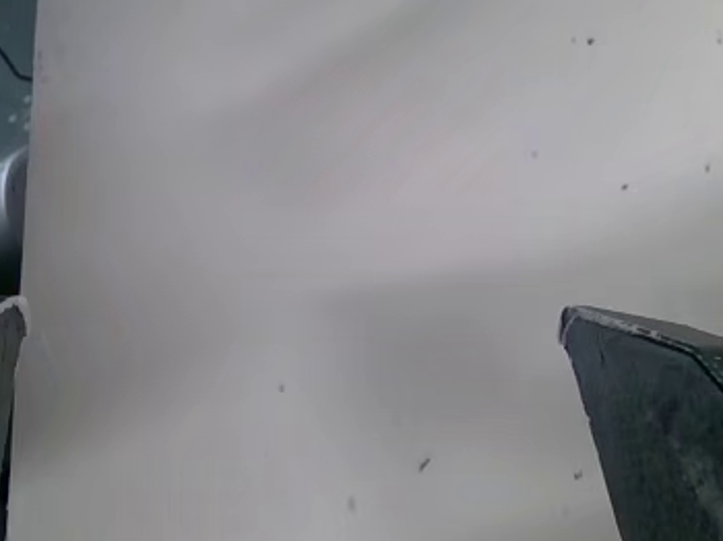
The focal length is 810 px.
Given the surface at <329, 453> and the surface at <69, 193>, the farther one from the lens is the surface at <69, 193>.
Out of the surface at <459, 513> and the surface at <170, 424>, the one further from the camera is the surface at <170, 424>.
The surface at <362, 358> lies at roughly 0.161 meters from the camera.
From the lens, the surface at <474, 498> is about 0.140 meters away.
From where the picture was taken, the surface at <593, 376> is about 0.101 meters away.
